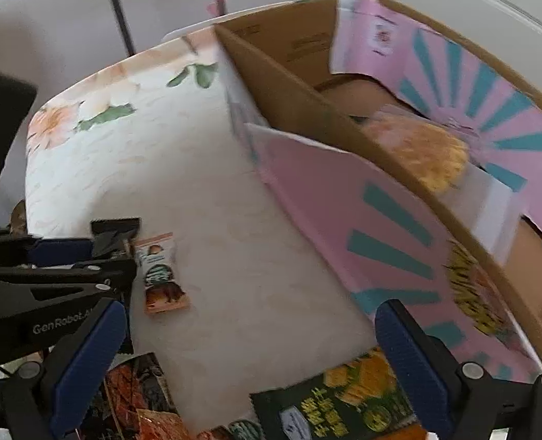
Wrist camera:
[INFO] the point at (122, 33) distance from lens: 446 mm
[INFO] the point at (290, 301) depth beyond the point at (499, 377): 92 mm
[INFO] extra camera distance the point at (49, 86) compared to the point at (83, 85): 302 mm
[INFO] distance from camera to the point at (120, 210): 230 mm
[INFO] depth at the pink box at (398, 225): 126 mm
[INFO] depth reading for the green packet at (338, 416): 134 mm
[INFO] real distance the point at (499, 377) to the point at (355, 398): 74 mm
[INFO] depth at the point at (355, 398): 141 mm
